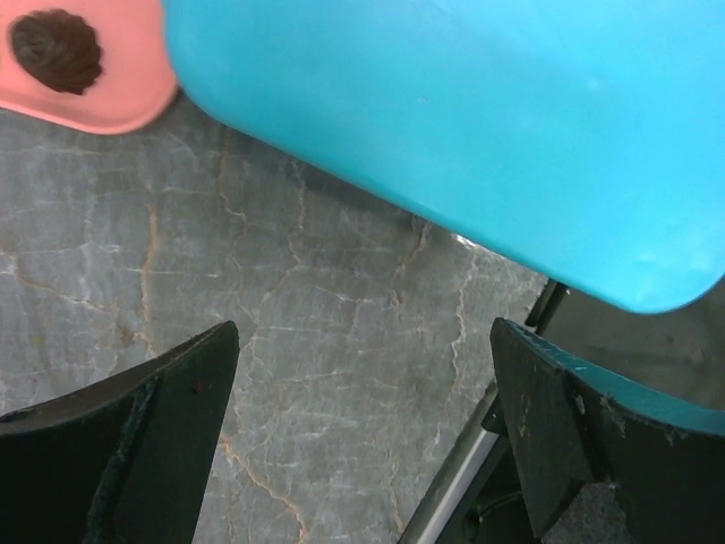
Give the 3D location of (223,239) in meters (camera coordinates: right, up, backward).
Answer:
(-0.066, 0.016, -0.203)

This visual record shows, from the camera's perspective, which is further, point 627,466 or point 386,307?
point 386,307

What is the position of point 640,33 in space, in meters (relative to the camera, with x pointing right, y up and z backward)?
(0.066, 0.058, -0.106)

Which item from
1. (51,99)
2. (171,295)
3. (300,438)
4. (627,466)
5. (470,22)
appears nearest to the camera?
(627,466)

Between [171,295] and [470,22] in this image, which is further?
[171,295]

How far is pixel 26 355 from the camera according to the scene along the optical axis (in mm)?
227

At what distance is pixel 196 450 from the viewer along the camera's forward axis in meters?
0.112

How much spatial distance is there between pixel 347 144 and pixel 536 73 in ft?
0.166

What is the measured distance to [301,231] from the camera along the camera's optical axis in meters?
0.201

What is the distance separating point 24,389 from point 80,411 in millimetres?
214

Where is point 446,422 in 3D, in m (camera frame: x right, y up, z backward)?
(0.043, -0.081, -0.243)

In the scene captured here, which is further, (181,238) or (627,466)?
(181,238)

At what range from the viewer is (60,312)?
0.217 metres

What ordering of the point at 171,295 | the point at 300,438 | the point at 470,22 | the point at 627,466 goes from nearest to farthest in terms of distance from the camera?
1. the point at 627,466
2. the point at 470,22
3. the point at 171,295
4. the point at 300,438

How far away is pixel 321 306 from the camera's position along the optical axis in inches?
8.50

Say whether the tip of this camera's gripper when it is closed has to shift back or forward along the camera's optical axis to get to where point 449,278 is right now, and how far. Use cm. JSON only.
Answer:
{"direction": "forward", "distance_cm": 6.1}

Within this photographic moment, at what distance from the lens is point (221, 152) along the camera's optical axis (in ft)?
0.616

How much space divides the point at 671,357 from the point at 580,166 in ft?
0.512

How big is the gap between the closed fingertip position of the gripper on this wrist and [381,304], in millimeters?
67

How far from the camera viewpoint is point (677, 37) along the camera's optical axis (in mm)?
107

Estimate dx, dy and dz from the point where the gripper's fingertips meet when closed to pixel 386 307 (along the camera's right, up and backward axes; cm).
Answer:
(1.0, 0.2, -6.7)

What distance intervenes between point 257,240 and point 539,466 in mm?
147

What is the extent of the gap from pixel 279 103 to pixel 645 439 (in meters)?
0.104

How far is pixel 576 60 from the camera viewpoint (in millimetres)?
109

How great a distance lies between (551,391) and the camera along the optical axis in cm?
10.0

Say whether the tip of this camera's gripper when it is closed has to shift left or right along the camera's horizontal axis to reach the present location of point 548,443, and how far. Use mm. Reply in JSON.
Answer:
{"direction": "right", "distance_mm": 43}

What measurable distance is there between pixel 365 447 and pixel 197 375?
0.160 meters
